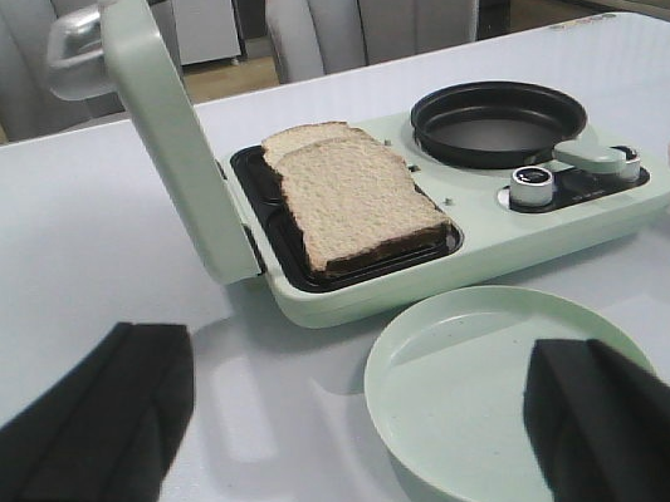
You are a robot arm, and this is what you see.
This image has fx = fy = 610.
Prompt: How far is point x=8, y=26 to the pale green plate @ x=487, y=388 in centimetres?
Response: Around 148.4 cm, point to point.

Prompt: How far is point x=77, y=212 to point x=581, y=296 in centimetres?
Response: Around 50.4 cm, point to point.

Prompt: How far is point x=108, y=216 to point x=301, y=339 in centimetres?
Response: Around 29.5 cm, point to point.

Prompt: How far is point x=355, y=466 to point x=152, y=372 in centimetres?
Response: Around 30.7 cm, point to point.

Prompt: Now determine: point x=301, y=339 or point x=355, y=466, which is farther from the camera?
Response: point x=301, y=339

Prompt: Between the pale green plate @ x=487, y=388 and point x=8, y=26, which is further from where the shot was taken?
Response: I'd go with point x=8, y=26.

